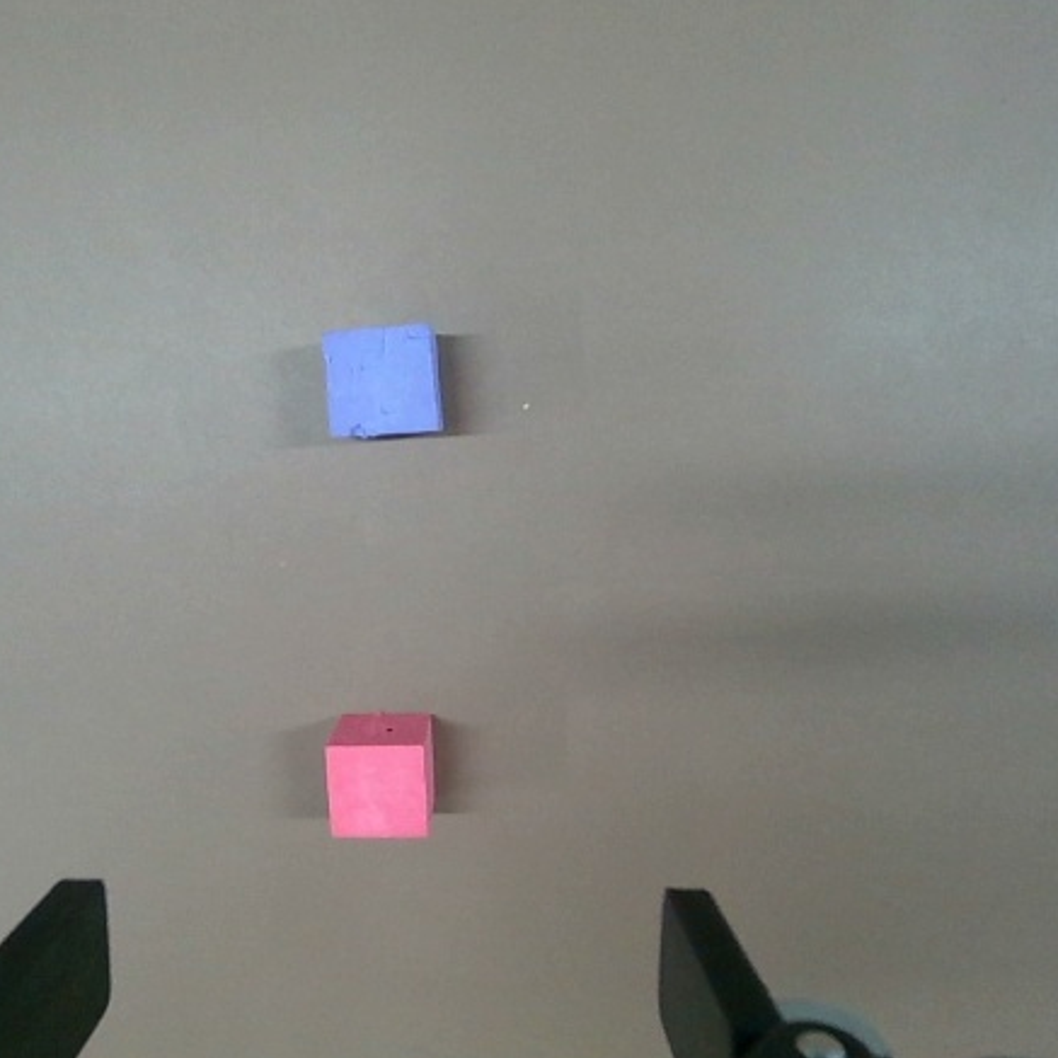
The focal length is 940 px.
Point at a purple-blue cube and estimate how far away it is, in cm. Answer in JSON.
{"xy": [381, 369], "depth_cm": 52.3}
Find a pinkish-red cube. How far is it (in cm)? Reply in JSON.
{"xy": [376, 751], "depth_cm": 56.4}
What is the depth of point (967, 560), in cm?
58.2
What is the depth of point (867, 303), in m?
0.56
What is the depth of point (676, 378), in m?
0.57
